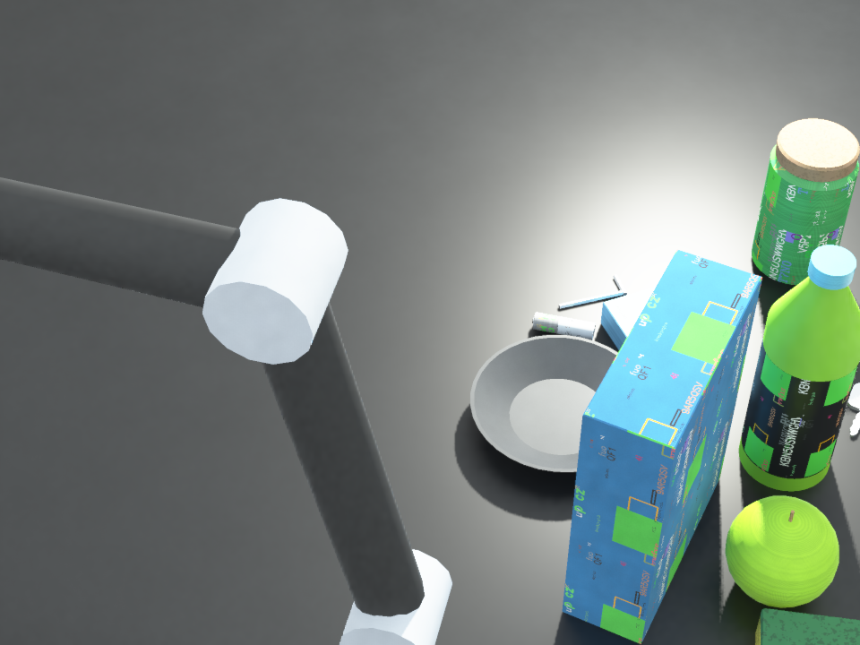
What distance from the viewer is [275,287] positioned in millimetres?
722

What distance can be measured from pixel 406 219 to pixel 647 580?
47.1 cm

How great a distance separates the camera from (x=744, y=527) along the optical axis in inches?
42.48

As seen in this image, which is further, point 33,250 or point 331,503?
point 331,503

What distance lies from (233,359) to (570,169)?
371 millimetres

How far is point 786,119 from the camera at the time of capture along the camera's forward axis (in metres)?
1.48

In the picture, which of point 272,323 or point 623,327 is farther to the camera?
point 623,327

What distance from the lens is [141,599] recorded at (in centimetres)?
111.1

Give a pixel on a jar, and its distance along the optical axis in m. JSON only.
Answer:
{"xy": [804, 197], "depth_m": 1.251}

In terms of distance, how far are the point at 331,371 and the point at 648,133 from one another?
29.83 inches

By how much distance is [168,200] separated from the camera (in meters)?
1.41

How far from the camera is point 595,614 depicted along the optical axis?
1.09 meters

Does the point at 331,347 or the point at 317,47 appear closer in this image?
the point at 331,347

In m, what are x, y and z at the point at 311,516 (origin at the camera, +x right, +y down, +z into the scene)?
(-0.088, 0.144, 1.162)

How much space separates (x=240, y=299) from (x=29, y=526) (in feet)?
1.64

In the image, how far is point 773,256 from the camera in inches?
51.55

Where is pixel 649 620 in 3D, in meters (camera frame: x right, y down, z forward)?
(0.152, 0.206, 1.084)

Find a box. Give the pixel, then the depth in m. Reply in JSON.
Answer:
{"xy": [657, 442], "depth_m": 0.934}

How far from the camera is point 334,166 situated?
143.7 centimetres
